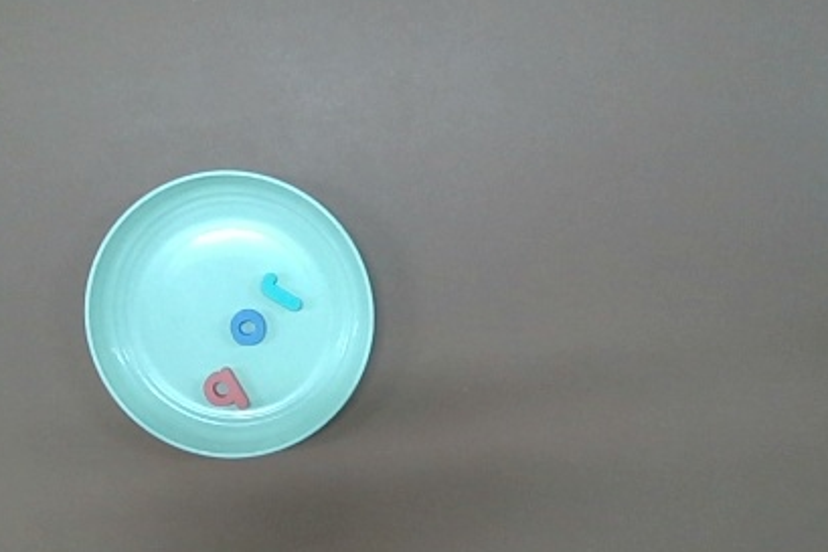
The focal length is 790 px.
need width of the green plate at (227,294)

About 19.6 cm.

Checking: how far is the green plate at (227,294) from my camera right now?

About 55.5 cm.

